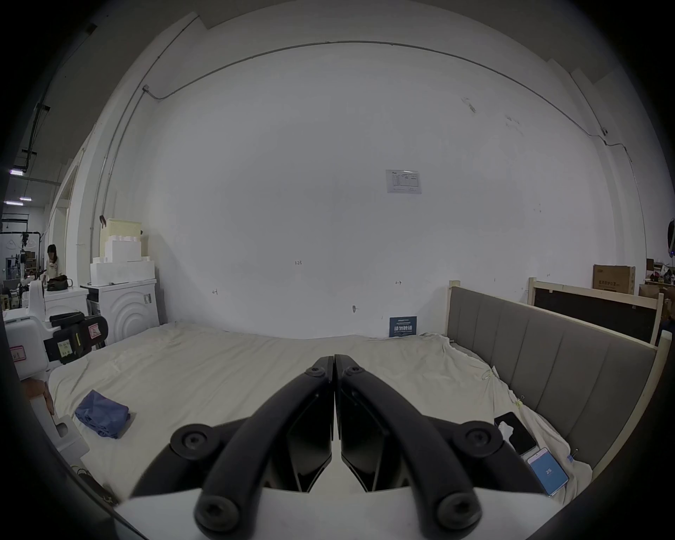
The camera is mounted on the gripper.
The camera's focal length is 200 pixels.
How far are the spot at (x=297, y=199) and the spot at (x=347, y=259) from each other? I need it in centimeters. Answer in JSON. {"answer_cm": 50.0}
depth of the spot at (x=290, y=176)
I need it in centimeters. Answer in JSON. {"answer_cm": 119.8}
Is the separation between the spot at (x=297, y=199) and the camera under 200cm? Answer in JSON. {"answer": true}
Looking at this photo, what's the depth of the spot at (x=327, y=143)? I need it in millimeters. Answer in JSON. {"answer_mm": 1172}
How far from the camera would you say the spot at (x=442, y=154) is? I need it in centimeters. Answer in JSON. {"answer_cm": 111.8}
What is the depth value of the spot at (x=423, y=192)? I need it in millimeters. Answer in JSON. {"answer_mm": 1149}
